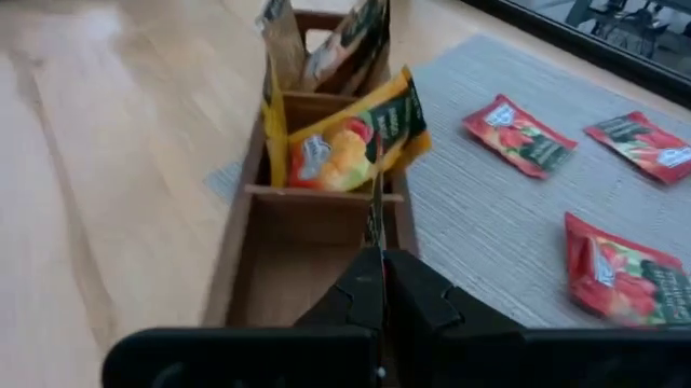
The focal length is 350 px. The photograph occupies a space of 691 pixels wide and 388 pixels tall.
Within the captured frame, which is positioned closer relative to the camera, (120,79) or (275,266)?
(275,266)

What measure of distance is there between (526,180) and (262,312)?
0.197m

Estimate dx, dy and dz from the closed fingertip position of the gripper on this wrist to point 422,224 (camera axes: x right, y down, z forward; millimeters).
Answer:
(35, -2, 102)

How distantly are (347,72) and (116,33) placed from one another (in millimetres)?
271

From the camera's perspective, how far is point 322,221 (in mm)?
173

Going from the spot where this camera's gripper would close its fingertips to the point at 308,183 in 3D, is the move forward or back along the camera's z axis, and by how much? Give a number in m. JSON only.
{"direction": "forward", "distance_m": 0.059}

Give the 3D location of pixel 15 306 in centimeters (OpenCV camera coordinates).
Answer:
(-15.1, 5.0, 15.8)

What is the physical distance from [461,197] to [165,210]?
0.599ft

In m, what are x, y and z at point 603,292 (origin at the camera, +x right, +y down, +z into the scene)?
(0.134, 0.051, 0.182)

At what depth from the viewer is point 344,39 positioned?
0.201 metres

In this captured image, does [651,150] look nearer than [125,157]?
No

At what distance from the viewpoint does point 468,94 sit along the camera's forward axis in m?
0.316

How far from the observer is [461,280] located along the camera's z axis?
0.188 metres

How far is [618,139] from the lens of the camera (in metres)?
0.285

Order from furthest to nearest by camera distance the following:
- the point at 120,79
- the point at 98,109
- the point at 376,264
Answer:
the point at 120,79 → the point at 98,109 → the point at 376,264

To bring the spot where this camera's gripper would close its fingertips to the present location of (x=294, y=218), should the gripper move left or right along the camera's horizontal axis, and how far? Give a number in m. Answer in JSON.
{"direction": "left", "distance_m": 0.037}

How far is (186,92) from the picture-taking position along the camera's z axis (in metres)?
0.280

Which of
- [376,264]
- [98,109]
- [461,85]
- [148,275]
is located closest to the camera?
[376,264]

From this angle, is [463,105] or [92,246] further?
[463,105]

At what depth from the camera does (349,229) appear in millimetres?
180

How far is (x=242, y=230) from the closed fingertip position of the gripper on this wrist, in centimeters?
6.5

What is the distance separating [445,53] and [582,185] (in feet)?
0.650

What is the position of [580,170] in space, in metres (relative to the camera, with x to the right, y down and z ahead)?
(0.174, -0.019, 0.258)

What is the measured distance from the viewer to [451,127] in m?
0.280

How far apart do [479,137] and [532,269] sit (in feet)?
0.387

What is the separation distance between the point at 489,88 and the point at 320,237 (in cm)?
23.9

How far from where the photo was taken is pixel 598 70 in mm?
375
